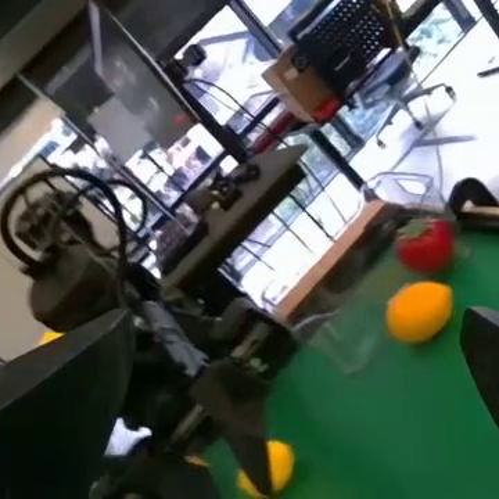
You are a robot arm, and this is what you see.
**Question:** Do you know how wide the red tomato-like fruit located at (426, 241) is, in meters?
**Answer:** Width-wise, the red tomato-like fruit located at (426, 241) comes in at 0.066 m.

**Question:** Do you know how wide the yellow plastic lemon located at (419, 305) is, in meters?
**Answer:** From the image, the width of the yellow plastic lemon located at (419, 305) is estimated at 0.066 m.

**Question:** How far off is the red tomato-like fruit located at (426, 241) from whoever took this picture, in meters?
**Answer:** The red tomato-like fruit located at (426, 241) appears at a camera distance of 0.536 m.

